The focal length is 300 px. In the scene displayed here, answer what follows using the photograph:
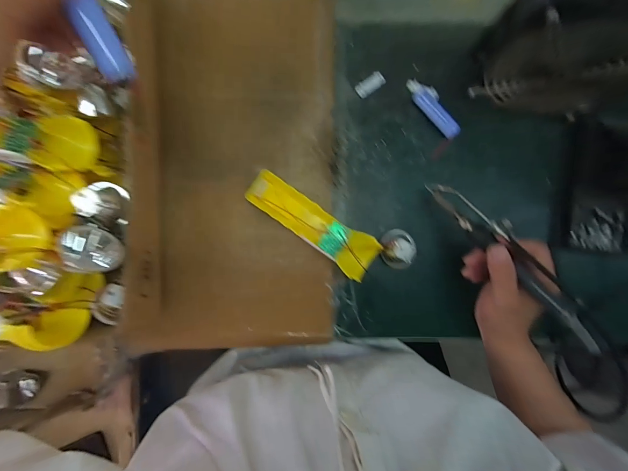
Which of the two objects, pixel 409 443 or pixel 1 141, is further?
pixel 1 141

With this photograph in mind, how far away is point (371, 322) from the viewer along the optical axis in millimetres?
365

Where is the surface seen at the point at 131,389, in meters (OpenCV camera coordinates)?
(-0.313, 0.263, 0.515)

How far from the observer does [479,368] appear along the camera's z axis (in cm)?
41.0

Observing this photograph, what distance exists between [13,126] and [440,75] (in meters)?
0.444

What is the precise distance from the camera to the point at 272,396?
0.897 ft

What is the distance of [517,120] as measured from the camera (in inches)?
14.09

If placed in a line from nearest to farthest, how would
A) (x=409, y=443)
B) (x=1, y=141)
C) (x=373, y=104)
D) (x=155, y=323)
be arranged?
(x=409, y=443) < (x=1, y=141) < (x=155, y=323) < (x=373, y=104)

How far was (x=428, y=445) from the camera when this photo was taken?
224 mm

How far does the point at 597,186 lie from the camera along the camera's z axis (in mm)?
342

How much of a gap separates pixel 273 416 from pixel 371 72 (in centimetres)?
38.1

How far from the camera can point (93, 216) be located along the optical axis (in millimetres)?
265

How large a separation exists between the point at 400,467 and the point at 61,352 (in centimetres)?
36.3

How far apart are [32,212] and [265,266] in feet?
0.698

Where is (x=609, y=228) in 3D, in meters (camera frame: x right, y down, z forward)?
(0.345, -0.008, 0.351)

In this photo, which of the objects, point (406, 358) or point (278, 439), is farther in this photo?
point (406, 358)

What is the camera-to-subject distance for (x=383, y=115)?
371mm

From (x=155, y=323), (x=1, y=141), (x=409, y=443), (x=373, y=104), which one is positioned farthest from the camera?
(x=373, y=104)

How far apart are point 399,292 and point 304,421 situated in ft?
0.739

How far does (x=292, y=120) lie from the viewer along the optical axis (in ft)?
1.199

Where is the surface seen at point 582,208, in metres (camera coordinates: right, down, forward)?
(0.319, -0.032, 0.357)

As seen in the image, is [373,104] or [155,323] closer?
[155,323]

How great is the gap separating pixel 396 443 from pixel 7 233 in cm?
34.5
